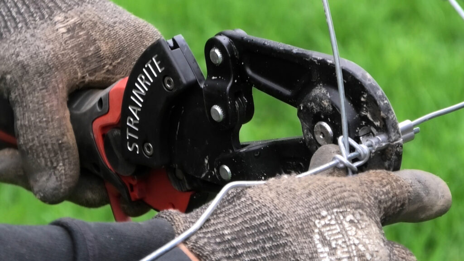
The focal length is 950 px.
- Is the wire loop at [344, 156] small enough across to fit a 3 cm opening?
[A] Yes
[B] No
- [A]
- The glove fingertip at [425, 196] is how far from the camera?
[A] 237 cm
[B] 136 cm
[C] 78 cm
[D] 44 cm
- [D]
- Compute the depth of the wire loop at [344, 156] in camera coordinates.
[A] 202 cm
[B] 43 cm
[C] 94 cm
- [B]
